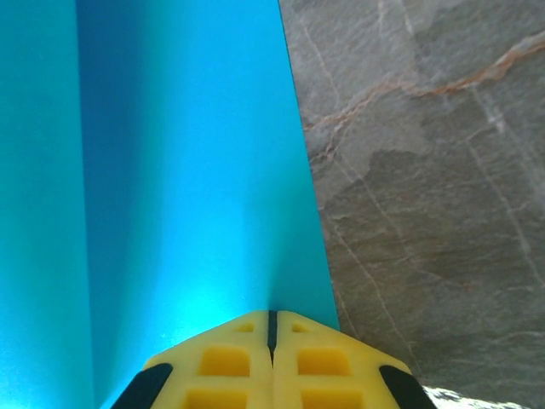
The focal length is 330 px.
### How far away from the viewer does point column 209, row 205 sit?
approximately 8.9 centimeters

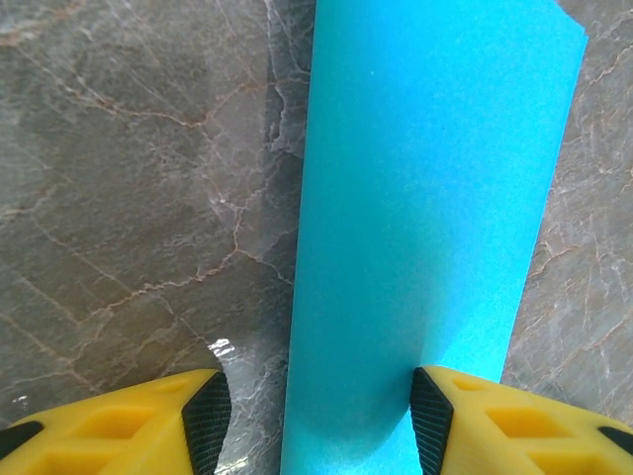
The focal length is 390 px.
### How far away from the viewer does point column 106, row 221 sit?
approximately 7.2 centimeters

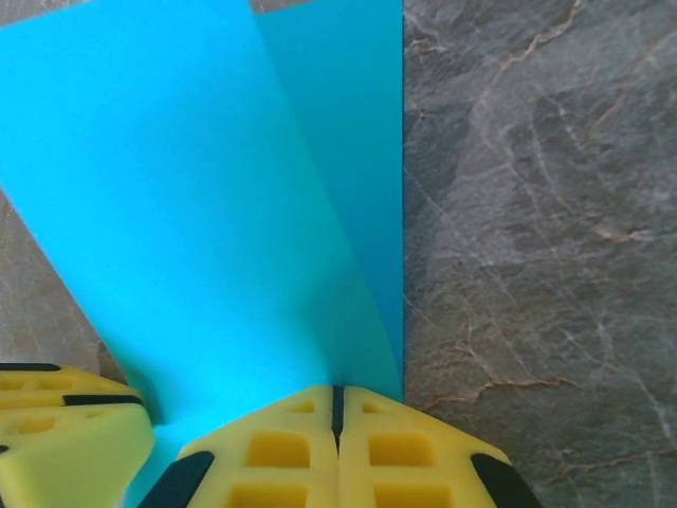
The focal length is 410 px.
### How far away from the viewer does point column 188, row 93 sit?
approximately 9.1 centimeters

